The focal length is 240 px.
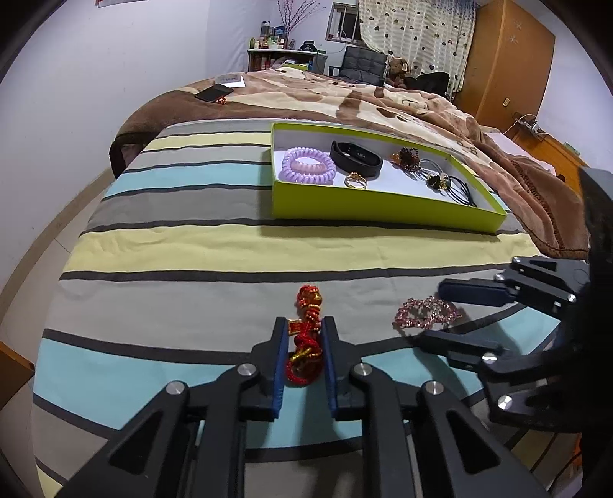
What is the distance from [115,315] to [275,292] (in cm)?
10.8

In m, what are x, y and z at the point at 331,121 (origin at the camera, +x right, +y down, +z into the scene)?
(0.074, -0.379, 0.547)

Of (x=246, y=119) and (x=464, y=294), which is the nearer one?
(x=464, y=294)

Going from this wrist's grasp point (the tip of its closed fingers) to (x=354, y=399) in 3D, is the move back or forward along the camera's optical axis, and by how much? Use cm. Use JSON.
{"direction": "back", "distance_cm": 6.3}

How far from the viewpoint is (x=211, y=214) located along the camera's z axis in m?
0.178

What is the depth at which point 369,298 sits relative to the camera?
14.6 cm

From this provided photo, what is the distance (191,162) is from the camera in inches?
9.04

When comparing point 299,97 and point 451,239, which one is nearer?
point 451,239

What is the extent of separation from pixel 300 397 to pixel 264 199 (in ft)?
0.516

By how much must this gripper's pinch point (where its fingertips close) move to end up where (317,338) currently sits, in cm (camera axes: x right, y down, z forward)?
(0.8, 0.4, -1.1)

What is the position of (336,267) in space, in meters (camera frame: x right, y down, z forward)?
(0.022, 0.003, 0.159)

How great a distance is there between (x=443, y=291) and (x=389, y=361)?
7.0 cm

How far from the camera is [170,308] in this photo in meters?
0.123

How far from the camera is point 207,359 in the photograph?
11.0 cm

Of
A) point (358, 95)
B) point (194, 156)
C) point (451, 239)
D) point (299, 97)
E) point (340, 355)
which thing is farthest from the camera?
point (358, 95)

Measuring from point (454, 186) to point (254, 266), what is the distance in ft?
1.025

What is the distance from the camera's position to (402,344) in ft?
0.420

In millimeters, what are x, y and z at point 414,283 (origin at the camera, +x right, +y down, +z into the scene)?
(81, 15, 159)

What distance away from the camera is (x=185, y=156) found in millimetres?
239

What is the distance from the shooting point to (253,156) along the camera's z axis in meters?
0.249

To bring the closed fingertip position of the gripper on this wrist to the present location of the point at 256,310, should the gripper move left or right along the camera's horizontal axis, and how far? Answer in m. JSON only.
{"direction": "left", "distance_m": 0.027}

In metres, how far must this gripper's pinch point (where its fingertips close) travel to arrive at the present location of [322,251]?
0.058

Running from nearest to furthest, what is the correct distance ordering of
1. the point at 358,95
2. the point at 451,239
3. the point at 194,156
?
the point at 451,239 < the point at 194,156 < the point at 358,95

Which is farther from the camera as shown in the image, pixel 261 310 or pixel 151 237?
pixel 151 237

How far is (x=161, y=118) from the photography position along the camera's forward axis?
494 mm

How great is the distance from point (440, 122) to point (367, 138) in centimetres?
93.4

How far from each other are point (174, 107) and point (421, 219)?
71.7 centimetres
